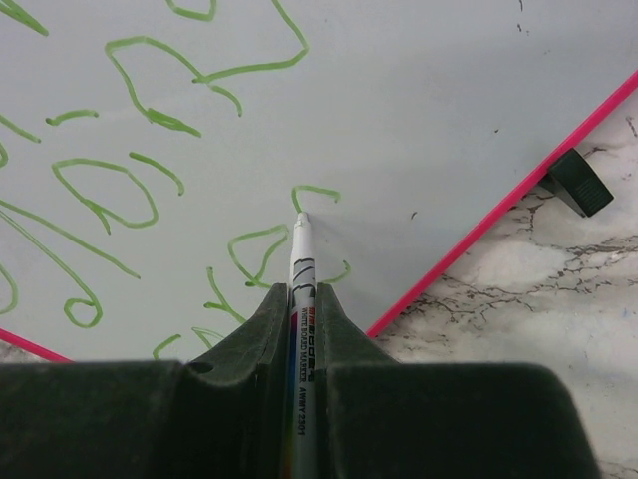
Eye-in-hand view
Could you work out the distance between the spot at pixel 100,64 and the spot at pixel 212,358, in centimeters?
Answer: 13.0
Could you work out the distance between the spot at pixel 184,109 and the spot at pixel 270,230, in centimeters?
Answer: 6.3
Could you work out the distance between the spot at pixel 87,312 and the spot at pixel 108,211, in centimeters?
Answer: 6.2
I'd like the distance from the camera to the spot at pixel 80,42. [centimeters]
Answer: 14.5
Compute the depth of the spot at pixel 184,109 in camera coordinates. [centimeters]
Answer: 15.7
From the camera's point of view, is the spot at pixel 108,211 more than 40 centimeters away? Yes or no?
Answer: No
